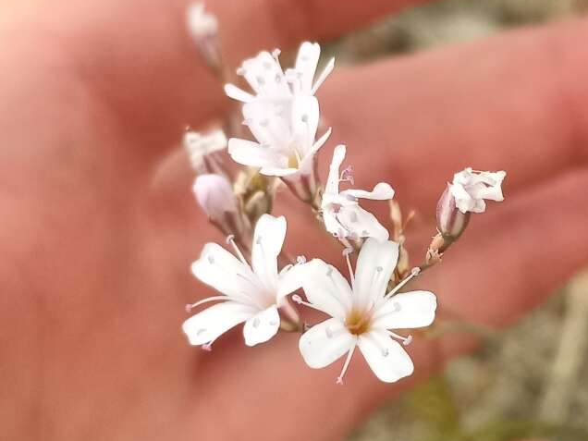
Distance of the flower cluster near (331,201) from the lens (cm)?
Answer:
Somewhere near 18.1 centimetres.
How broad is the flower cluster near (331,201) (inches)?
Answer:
That'd be about 1.5 inches.
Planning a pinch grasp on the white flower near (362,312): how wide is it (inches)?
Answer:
0.6 inches wide.
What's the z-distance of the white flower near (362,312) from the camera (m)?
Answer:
The white flower near (362,312) sits about 0.194 metres away.
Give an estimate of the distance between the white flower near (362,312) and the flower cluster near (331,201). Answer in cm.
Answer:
Just about 1.8 centimetres.
